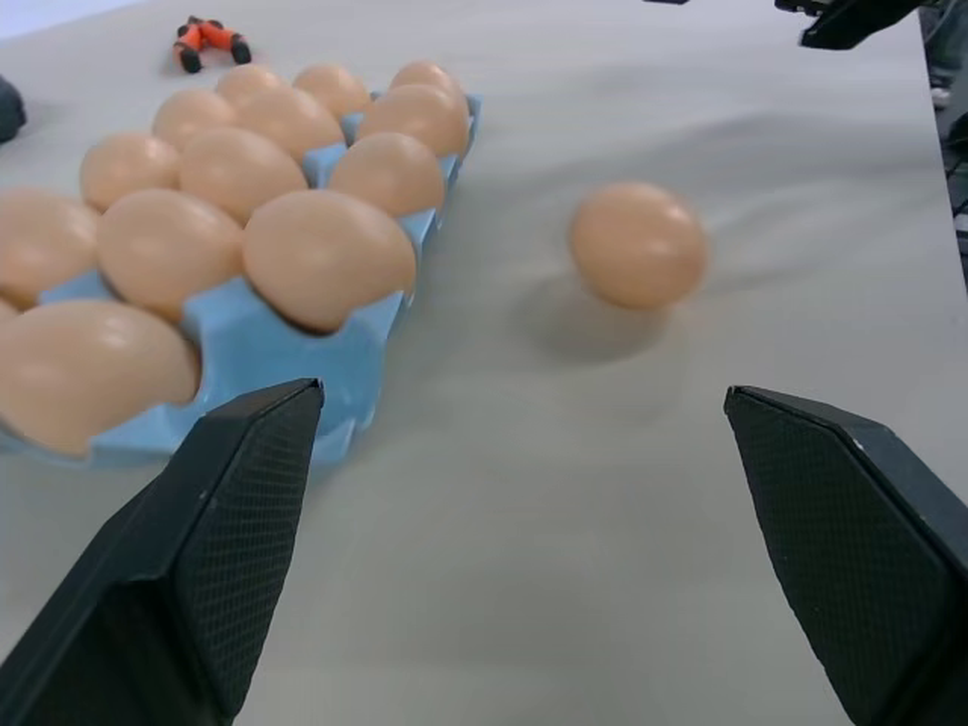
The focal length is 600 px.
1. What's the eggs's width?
40 mm
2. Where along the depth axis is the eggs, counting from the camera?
167 mm
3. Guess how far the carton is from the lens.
147 mm
